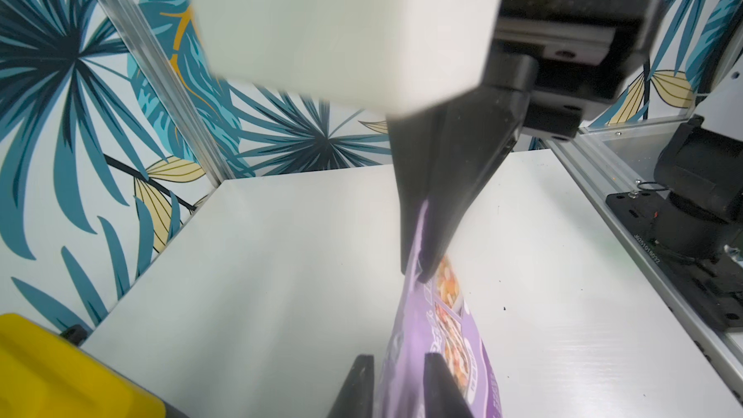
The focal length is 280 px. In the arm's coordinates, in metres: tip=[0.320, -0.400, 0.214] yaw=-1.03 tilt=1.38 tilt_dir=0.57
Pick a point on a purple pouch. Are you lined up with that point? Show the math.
Purple pouch: at (415, 339)
Where the gripper would land if lowered vertically: (397, 364)
Offset right in the image ≈ 0.006 m
Offset up in the image ≈ 0.010 m
Image right, in the arm's axes = (cos(yaw), sin(yaw)) = (cos(-1.03), sin(-1.03)) = (0.515, -0.857)
Image up, in the arm's axes = (-sin(yaw), cos(yaw)) = (0.857, 0.515)
Move = offset right × image right + offset up × image up = 0.006 × (0.515, -0.857) + 0.010 × (0.857, 0.515) = (0.012, 0.000) m
New position = tip + move = (0.320, -0.400) + (0.012, 0.000) = (0.332, -0.400) m
Length of the move = √(0.012² + 0.000²) = 0.012 m
Lined up (within 0.02 m)? 0.012 < 0.02, so yes
